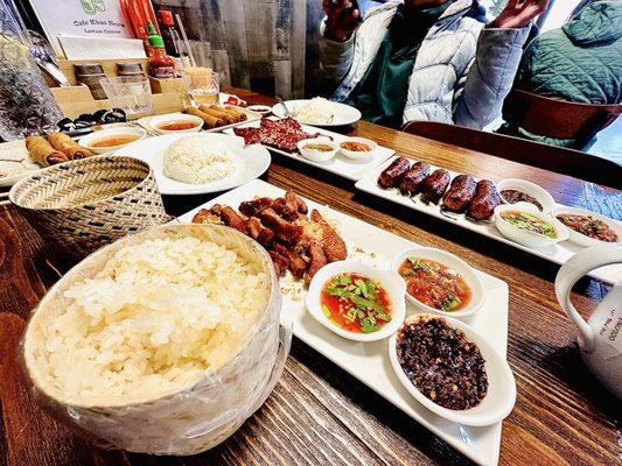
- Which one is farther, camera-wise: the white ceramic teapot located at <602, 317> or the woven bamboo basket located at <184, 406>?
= white ceramic teapot
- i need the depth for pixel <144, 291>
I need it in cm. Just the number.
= 19
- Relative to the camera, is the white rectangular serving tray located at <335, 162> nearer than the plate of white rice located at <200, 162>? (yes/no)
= no
